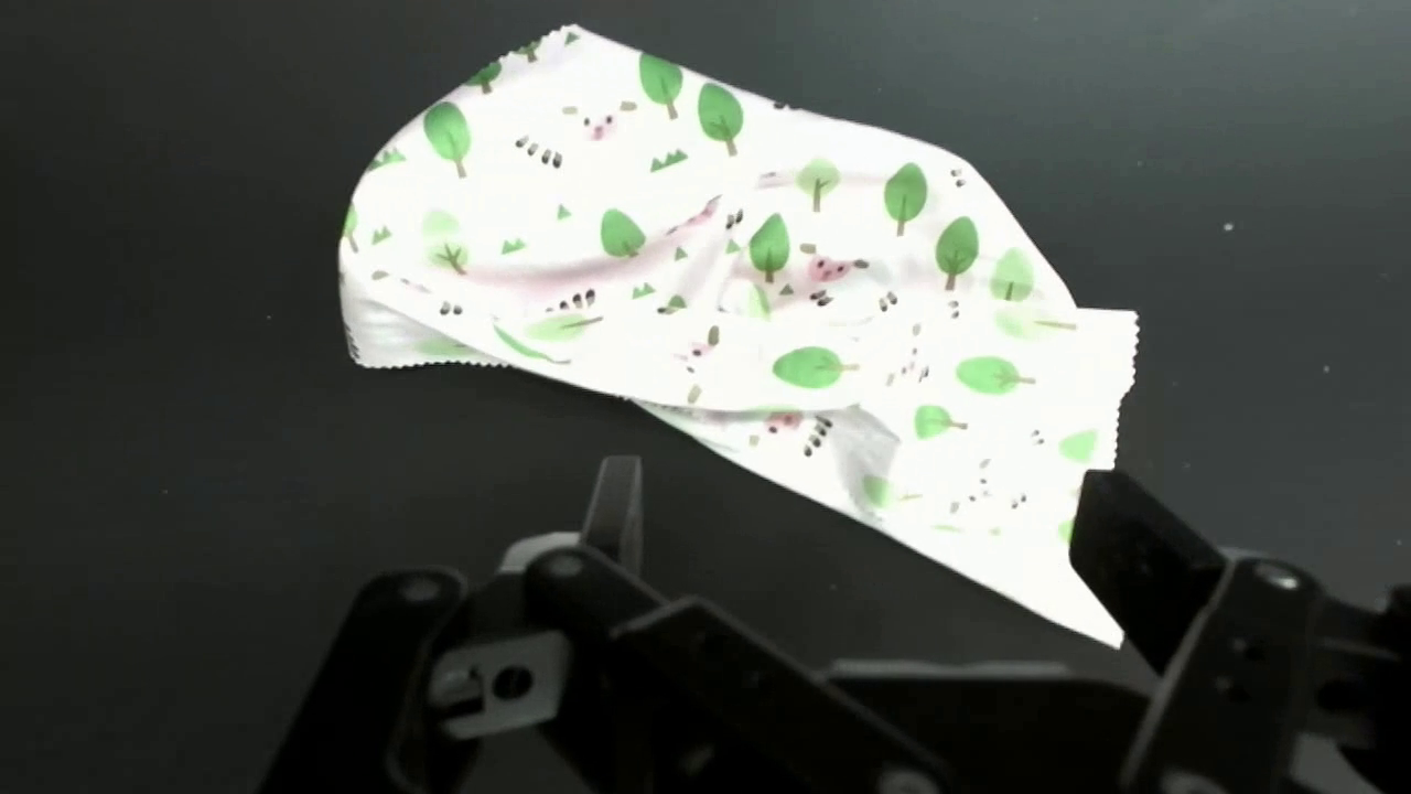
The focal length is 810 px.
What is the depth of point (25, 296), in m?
0.263
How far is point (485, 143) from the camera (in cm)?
24.2
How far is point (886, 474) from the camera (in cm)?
26.5
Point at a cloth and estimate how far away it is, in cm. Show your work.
Position in the image: (661, 237)
Endpoints: (377, 154), (1117, 431)
Size in the image = sqrt((1117 - 377)^2 + (431 - 154)^2) = 790 px
True size: about 24.0 cm
Depth = focal length * true size / size in the image = 810 * 24.0 / 790 = 24.6 cm
